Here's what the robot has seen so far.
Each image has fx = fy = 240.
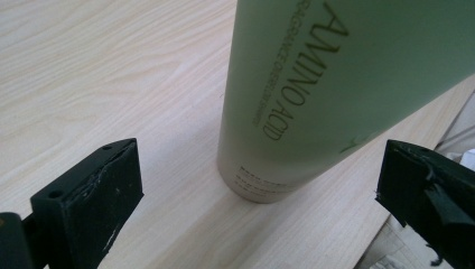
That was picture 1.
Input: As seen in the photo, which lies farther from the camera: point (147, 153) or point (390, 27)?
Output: point (147, 153)
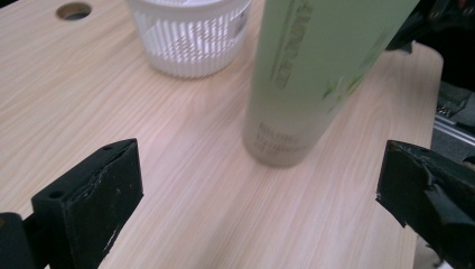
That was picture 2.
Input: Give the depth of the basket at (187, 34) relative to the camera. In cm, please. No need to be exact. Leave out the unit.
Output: 25
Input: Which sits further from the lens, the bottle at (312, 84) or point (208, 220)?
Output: point (208, 220)
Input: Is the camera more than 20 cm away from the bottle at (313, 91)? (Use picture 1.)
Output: Nope
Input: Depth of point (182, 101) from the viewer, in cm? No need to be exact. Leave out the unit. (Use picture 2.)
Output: 29
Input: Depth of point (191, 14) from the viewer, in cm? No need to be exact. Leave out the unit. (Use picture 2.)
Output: 23
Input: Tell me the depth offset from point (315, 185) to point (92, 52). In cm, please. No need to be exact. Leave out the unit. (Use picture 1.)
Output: 3
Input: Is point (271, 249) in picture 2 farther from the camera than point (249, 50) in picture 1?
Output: Yep
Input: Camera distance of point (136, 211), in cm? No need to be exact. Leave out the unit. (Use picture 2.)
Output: 22
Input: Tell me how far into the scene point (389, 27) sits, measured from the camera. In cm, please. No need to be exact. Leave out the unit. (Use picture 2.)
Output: 12
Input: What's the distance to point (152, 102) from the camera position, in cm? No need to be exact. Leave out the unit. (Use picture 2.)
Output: 29
